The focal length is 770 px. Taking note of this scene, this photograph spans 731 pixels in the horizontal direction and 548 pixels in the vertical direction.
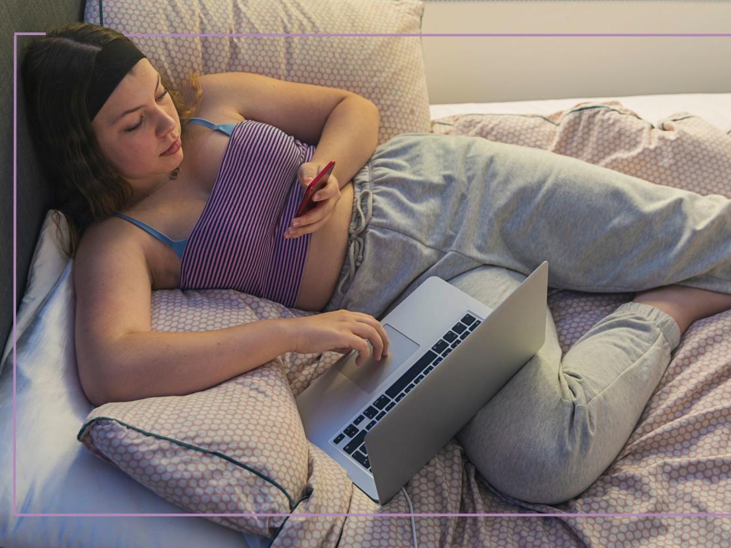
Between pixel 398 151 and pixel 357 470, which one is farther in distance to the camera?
pixel 398 151

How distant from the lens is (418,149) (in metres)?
1.35

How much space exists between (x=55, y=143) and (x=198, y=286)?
0.29m

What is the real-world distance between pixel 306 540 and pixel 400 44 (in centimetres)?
101

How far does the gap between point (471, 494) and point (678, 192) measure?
0.60 metres

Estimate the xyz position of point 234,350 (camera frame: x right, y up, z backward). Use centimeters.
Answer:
(-18, -10, -105)

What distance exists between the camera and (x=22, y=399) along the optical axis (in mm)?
986

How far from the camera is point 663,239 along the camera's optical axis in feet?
3.96

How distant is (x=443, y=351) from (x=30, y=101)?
706 millimetres

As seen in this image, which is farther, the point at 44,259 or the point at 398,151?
the point at 398,151

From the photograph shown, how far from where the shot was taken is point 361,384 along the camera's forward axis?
113 centimetres

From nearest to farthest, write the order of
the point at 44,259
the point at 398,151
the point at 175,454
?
1. the point at 175,454
2. the point at 44,259
3. the point at 398,151

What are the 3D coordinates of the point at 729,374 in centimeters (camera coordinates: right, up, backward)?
(55, -15, -115)

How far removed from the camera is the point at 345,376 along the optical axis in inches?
45.3

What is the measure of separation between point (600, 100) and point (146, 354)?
114cm

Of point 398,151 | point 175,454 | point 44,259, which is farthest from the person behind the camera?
point 398,151

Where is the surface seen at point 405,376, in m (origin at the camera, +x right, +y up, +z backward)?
(0.06, -0.15, -1.12)

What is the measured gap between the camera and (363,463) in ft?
3.48

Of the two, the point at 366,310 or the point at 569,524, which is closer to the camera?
the point at 569,524

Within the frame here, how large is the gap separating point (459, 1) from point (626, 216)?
0.95 metres

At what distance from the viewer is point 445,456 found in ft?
3.61

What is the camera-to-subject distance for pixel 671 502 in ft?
3.34

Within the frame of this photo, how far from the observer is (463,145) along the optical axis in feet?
4.43
